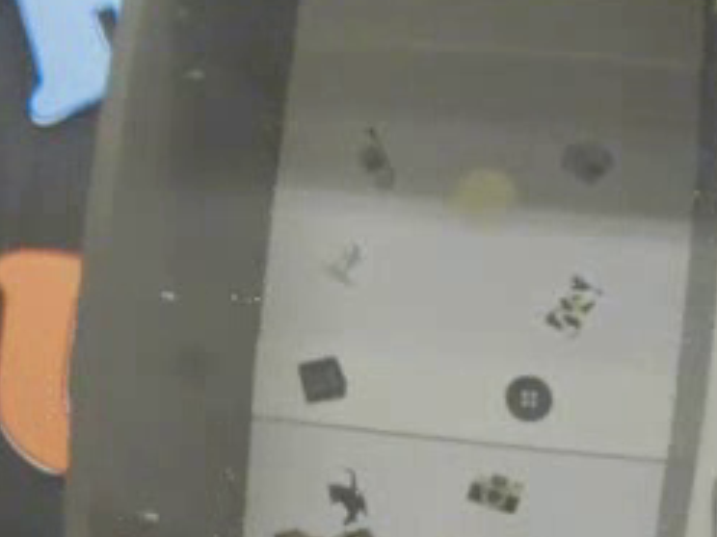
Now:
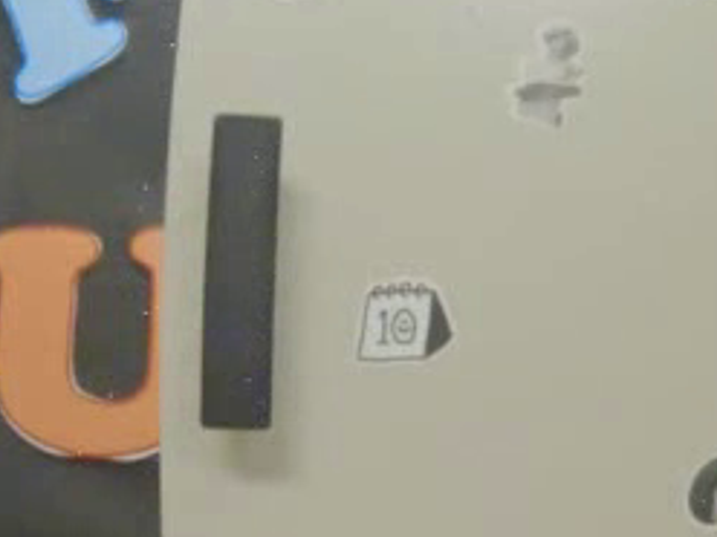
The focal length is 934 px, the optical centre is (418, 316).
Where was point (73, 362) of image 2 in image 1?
[67, 384]
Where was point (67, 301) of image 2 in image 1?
[64, 325]
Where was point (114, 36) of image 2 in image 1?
[127, 61]
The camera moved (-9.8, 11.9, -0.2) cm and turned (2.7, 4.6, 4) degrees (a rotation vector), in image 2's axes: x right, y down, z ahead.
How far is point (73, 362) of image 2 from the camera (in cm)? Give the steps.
In image 1: (67, 384)
Lens distortion: too large to triangulate
Depth ≈ 104.1 cm
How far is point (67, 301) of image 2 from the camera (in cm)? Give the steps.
In image 1: (64, 325)
Lens distortion: too large to triangulate
Depth ≈ 105.2 cm
